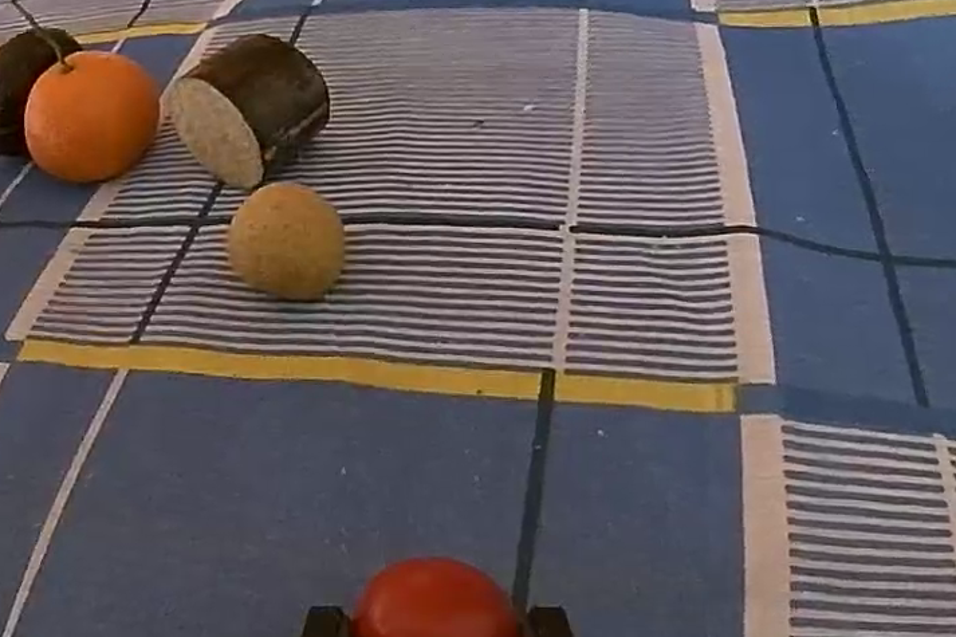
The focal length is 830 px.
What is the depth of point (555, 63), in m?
0.225
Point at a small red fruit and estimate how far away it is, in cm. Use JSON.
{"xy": [433, 622], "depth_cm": 11.1}
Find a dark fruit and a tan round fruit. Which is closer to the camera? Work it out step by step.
Dark fruit: at (31, 54), depth ≈ 21.2 cm
Tan round fruit: at (284, 235), depth ≈ 17.0 cm
Compare the depths: 17.0 < 21.2
Closer to the camera: tan round fruit
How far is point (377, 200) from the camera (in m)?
0.197
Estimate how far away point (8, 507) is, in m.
0.155
